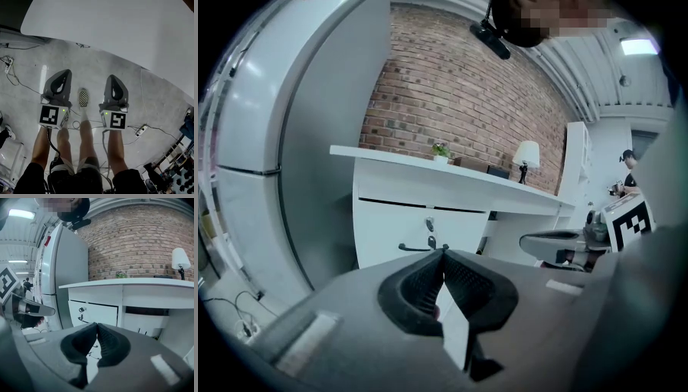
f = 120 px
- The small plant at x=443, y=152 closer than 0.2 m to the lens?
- No
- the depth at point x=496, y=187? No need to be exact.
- Its depth is about 0.29 m.
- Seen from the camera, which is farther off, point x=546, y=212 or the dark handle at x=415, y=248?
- Looks like point x=546, y=212.
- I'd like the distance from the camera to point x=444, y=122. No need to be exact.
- 0.72 m, roughly.
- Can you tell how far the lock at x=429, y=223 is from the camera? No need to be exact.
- Estimated at 0.22 m.
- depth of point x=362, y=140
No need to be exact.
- Estimated at 0.60 m.
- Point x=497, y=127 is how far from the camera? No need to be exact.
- Around 0.83 m.
